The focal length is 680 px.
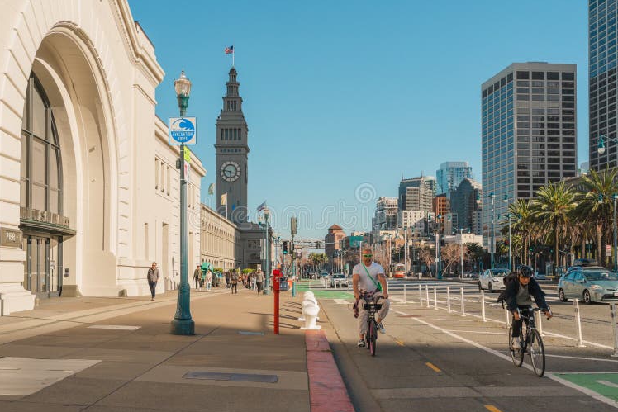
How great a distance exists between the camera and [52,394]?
7.89 metres

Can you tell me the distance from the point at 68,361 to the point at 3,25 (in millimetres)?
13865

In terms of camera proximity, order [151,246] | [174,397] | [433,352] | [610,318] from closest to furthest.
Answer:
[174,397]
[433,352]
[610,318]
[151,246]

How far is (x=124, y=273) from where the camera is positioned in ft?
110

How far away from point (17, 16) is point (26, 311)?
30.0 feet

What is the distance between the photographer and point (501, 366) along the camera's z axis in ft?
37.9

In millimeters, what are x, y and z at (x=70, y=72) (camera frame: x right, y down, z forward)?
(-10718, -6018, 30685)

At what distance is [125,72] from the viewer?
3488cm

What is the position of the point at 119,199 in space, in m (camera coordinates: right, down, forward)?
(-9.36, -0.33, 33.66)

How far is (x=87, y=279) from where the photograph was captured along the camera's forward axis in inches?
1279

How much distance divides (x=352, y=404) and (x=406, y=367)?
3499 millimetres

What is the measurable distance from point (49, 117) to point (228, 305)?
37.4ft

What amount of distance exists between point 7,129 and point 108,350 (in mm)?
11228

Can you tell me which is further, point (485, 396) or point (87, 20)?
point (87, 20)

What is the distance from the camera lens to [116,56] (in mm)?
32971

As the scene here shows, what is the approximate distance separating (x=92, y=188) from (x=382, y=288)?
77.0 feet

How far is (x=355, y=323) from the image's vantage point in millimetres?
21633

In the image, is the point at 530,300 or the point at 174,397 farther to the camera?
the point at 530,300

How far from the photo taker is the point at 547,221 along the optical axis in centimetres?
7325

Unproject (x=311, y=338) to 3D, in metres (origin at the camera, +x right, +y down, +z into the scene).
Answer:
(0.05, 3.00, 15.38)

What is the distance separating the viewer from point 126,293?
33.0 m

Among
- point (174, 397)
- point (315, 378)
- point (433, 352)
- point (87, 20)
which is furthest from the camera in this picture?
point (87, 20)
